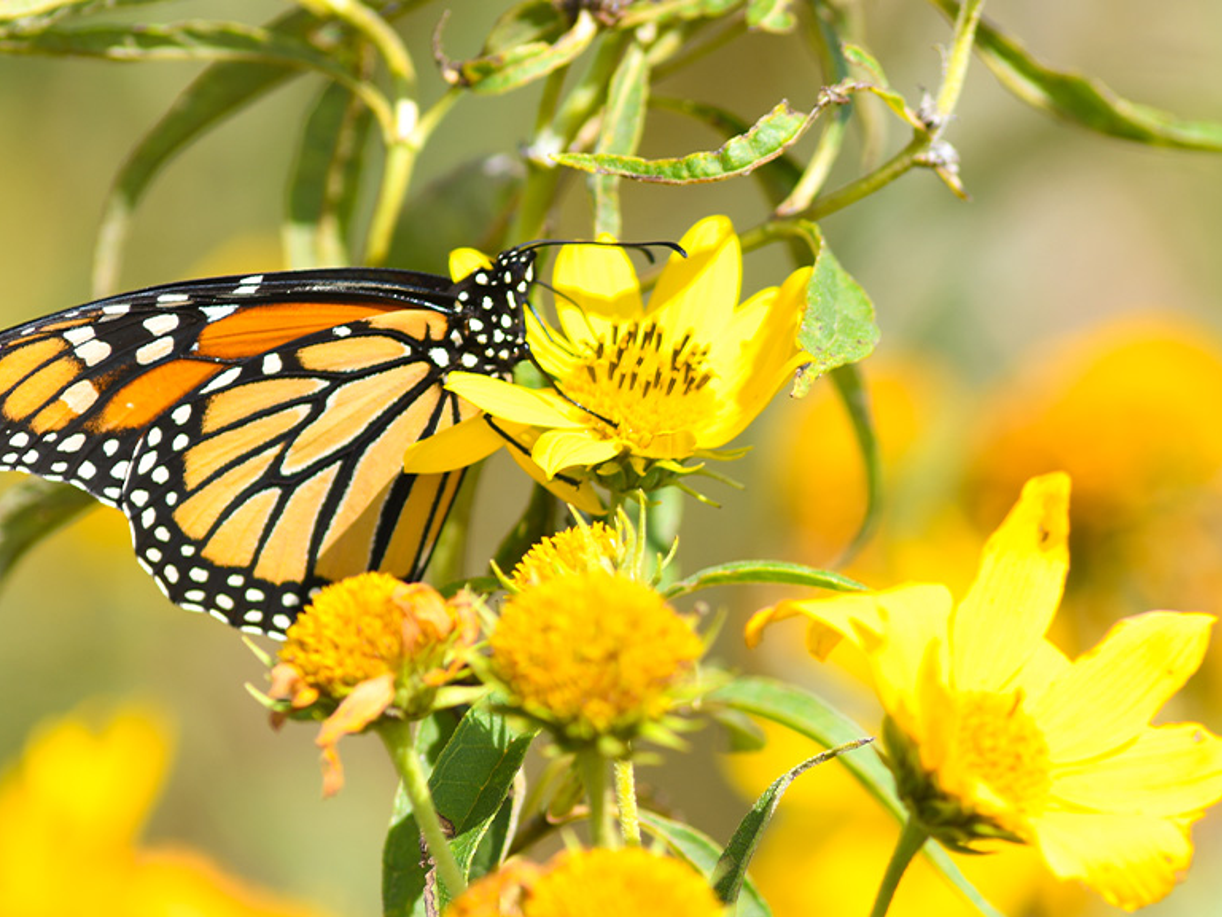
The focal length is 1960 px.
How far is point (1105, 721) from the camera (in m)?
0.14
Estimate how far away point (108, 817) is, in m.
0.26
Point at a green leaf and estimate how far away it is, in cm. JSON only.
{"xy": [171, 43], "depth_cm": 18.4}
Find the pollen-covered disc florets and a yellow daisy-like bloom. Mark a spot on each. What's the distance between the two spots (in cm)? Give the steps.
Pollen-covered disc florets: pixel (369, 658), depth ≈ 14.0 cm
Yellow daisy-like bloom: pixel (1039, 714), depth ≈ 14.5 cm
Gap in the image plane ≈ 4.9 cm
Depth gap = 14.5 − 14.0 = 0.5 cm
Distance = √(gap in the image plane² + depth gap²) = √(4.9² + 0.5²) = 4.9 cm
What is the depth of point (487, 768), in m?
0.14
